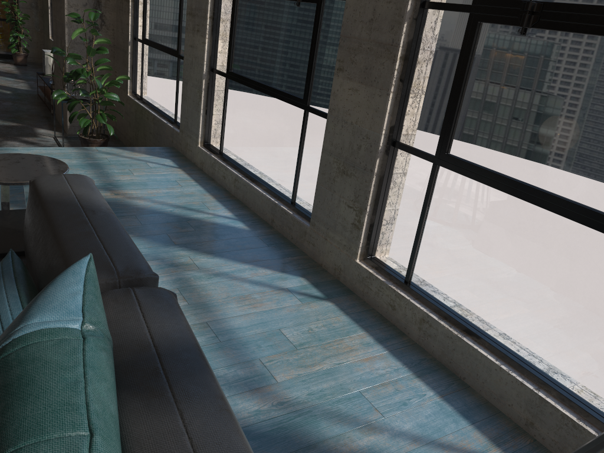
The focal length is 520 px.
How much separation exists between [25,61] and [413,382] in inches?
451

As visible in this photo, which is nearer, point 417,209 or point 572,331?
point 572,331

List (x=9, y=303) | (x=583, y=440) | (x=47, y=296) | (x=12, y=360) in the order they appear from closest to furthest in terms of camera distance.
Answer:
(x=12, y=360) < (x=47, y=296) < (x=9, y=303) < (x=583, y=440)

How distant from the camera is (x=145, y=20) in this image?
558 cm

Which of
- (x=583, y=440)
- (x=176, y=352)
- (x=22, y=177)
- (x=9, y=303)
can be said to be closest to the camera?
(x=176, y=352)

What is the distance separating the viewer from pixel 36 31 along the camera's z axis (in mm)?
11336

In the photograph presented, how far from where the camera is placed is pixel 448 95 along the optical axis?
7.31ft

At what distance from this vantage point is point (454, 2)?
2.16 metres

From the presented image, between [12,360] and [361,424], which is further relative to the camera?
[361,424]

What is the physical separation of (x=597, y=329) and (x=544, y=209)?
17.6 inches

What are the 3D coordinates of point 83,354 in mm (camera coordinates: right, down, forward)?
(-339, 199, 812)

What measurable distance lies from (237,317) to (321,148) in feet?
3.82

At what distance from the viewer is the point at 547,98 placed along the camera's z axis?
186 cm

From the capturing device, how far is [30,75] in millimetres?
9928

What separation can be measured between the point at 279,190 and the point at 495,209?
1695mm

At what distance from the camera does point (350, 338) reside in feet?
7.79

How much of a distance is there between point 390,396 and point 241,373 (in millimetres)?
585

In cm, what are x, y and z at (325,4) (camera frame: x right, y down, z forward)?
(13, -123, 290)

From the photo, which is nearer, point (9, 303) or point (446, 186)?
point (9, 303)

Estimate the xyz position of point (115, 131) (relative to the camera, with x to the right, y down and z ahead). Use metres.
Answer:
(-2.43, -1.24, 6.80)

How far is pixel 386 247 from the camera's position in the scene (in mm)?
2644

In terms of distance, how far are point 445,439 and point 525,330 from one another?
521 mm

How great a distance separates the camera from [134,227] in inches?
124
